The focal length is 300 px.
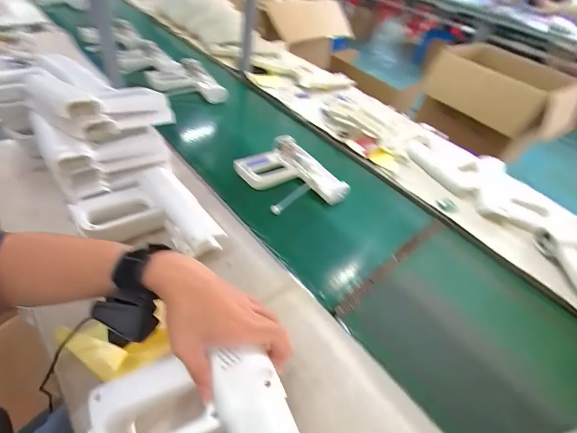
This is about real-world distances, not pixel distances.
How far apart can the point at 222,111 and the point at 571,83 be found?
142.7 cm

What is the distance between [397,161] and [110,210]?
2.350ft

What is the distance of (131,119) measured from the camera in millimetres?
560

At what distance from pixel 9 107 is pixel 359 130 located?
0.840 m

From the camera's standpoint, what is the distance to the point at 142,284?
0.304 m

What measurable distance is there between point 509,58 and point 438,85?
1.315ft

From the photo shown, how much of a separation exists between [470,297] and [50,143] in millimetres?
823

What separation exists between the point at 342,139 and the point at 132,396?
76.7 cm

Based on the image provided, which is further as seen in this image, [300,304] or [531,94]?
[531,94]

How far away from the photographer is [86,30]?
1129 mm

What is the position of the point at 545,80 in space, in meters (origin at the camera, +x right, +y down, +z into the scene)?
(1.110, -0.586, 1.305)

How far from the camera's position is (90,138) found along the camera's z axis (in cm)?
53.3

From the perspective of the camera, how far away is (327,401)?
0.408 m

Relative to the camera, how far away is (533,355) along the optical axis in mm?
572

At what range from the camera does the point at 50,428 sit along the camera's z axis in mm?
481

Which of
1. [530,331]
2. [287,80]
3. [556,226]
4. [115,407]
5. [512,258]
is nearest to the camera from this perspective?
[115,407]

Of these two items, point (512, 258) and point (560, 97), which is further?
point (560, 97)

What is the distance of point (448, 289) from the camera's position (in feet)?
2.012

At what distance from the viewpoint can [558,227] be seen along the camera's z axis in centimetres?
76.9

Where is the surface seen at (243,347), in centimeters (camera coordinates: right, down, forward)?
(-4.8, 13.6, 31.7)

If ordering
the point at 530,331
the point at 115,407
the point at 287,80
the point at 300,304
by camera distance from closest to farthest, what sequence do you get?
the point at 115,407 → the point at 300,304 → the point at 530,331 → the point at 287,80

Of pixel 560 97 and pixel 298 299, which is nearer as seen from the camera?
pixel 298 299

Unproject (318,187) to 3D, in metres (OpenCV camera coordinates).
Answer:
(0.067, -0.065, 0.686)
